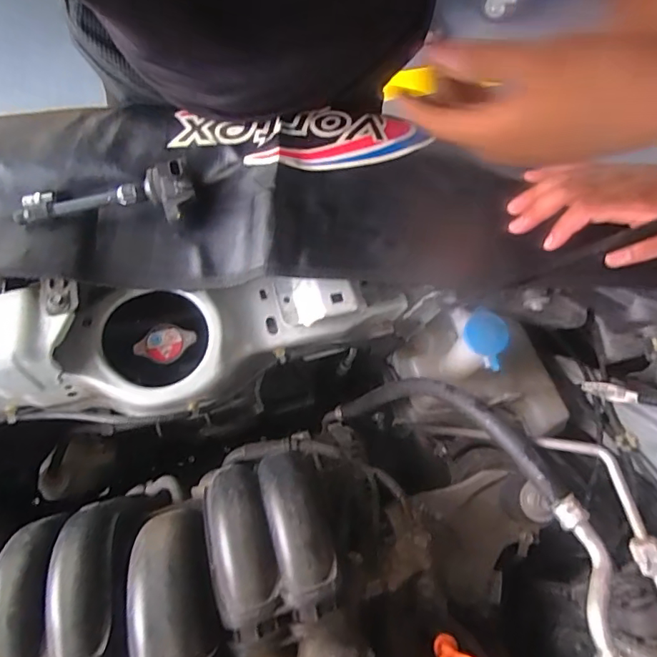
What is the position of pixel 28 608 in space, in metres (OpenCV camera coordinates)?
(-0.216, 0.201, 0.352)

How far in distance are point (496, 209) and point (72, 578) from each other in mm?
476

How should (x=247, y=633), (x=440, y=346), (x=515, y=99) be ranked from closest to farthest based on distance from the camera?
(x=515, y=99)
(x=247, y=633)
(x=440, y=346)

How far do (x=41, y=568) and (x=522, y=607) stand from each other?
545 millimetres

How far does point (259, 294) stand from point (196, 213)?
108 millimetres

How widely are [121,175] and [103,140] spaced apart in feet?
0.13

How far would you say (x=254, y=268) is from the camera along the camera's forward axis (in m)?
0.46

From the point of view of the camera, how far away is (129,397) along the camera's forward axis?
471mm

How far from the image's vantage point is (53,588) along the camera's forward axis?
0.35 meters

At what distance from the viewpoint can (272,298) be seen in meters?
0.53

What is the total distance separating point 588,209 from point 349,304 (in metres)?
0.23

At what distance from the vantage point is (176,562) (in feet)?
1.22

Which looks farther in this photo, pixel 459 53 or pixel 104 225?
pixel 104 225

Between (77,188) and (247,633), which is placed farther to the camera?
(77,188)

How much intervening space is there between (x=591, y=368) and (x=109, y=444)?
2.054 ft

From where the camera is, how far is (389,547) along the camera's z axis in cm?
47.8

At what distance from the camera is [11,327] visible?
0.42 m

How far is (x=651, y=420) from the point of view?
0.62m

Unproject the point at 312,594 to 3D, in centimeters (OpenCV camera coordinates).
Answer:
(-1.2, 19.1, 36.6)

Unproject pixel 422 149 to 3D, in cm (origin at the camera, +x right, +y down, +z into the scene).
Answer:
(9.3, -18.1, 49.3)

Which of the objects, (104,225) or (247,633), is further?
(104,225)

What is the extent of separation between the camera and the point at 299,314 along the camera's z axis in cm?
52.6

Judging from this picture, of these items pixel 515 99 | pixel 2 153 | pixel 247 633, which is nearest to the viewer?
pixel 515 99
